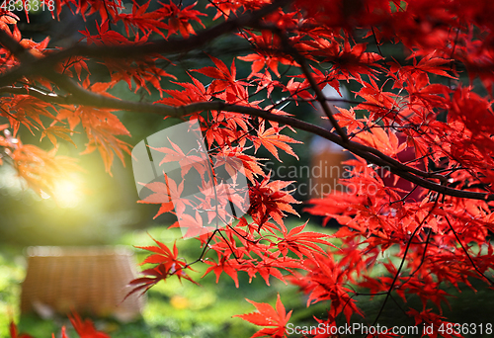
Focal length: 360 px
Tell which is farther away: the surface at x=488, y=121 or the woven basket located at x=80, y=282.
woven basket located at x=80, y=282

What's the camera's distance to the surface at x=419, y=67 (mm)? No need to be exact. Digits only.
507

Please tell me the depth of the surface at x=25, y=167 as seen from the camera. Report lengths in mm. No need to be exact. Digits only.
680

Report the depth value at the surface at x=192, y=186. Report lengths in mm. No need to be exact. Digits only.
630

